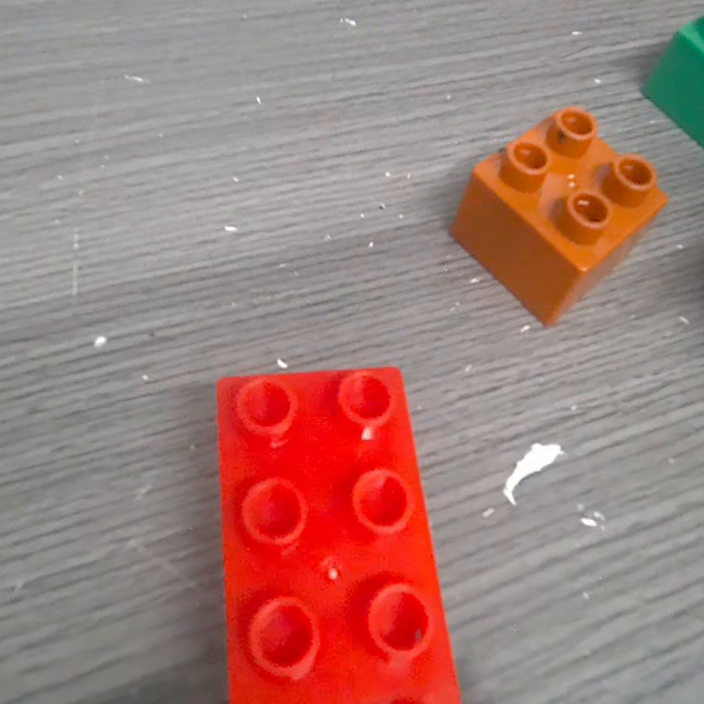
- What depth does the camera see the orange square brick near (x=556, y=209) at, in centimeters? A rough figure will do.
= 13
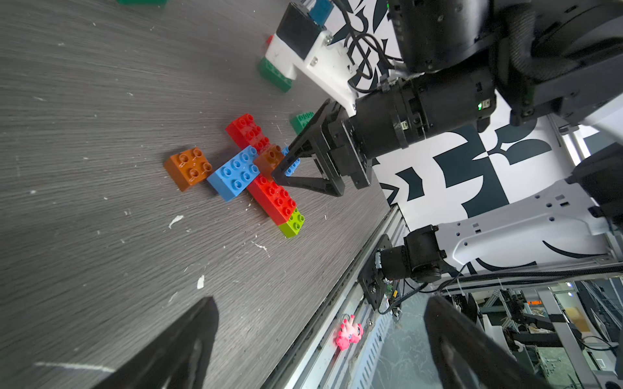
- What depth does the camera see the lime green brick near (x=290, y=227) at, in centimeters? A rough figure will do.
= 29
